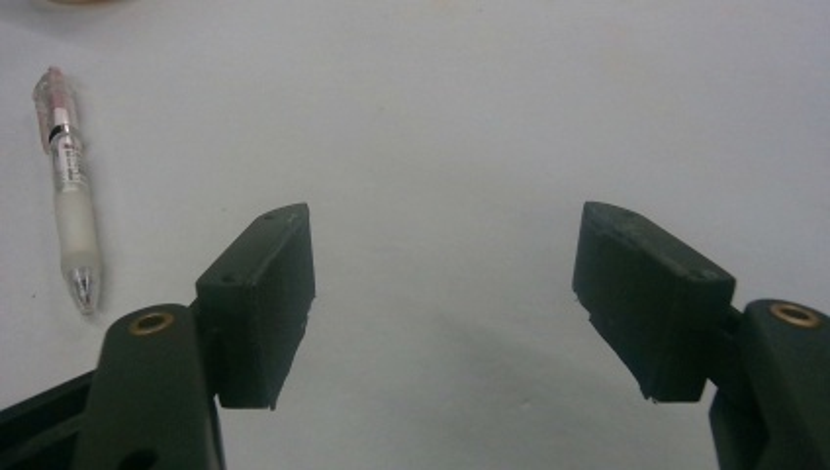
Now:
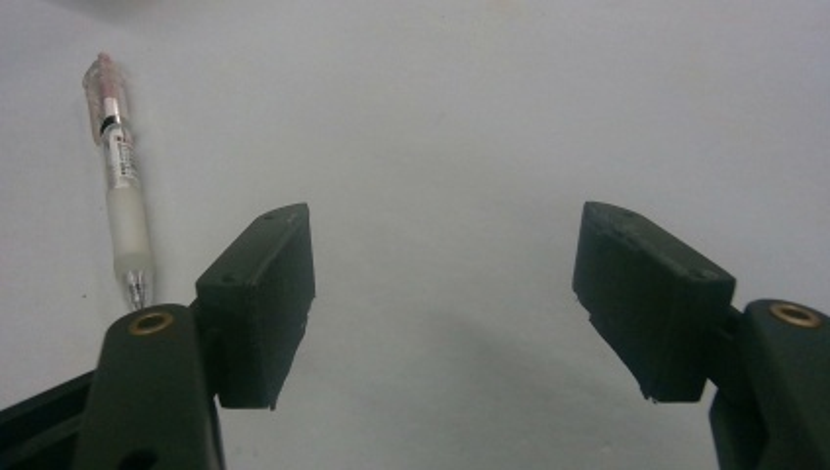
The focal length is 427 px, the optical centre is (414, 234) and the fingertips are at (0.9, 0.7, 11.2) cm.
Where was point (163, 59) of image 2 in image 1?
[114, 71]
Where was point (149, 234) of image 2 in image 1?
[97, 235]
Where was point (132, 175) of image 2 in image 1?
[80, 180]
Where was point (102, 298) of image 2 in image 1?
[52, 297]
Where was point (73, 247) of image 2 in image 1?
[23, 251]
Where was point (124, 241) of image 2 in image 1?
[71, 241]
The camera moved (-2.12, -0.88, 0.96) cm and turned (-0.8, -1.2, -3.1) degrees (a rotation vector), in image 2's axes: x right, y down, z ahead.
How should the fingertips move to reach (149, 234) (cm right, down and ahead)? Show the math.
Same point in image 1: (97, 235)
Lens distortion: small
Corrected for the turn = (97, 235) rotated by (0.8, 1.2, 3.1) degrees = (111, 212)
Disparity in x = 111 − 149 = -38 px
Pixels from centre = 111 − 414 = -303 px
Depth = (focal length × move right − pixels from centre × move ahead) ÷ disparity = (427 × (-2.12) − (-303) × 0.96) ÷ (-38) = (-905.24 − (-290.88)) ÷ (-38) = -614.36 ÷ (-38) = 16.2 cm
Right of the camera = (x − centre x) × depth ÷ focal length = (149 − 414) × 16.2 ÷ 427 = -10.1 cm
Down from the camera = (y − centre y) × depth ÷ focal length = (234 − 234) × 16.2 ÷ 427 = 0.0 cm
From the fingertips = (right, down, depth) − fingertips = (-10.1, 0.0, 16.2) − (0.9, 0.7, 11.2) = (-11.0, -0.7, 5.0) cm
If I closed now, would that point be between the fingertips? no
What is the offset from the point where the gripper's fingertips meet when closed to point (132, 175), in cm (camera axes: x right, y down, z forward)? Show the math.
Same point in image 1: (80, 180)
Lens distortion: small
Corrected for the turn = (80, 180) rotated by (0.8, 1.2, 3.1) degrees = (97, 157)
Disparity in x = 97 − 132 = -35 px
Pixels from centre = 97 − 414 = -317 px
Depth = (focal length × move right − pixels from centre × move ahead) ÷ disparity = (427 × (-2.12) − (-317) × 0.96) ÷ (-35) = (-905.24 − (-304.32)) ÷ (-35) = -600.92 ÷ (-35) = 17.2 cm
Right of the camera = (x − centre x) × depth ÷ focal length = (132 − 414) × 17.2 ÷ 427 = -11.4 cm
Down from the camera = (y − centre y) × depth ÷ focal length = (175 − 234) × 17.2 ÷ 427 = -2.4 cm
From the fingertips = (right, down, depth) − fingertips = (-11.4, -2.4, 17.2) − (0.9, 0.7, 11.2) = (-12.3, -3.1, 6.0) cm
If I closed now, would that point be between the fingertips? no
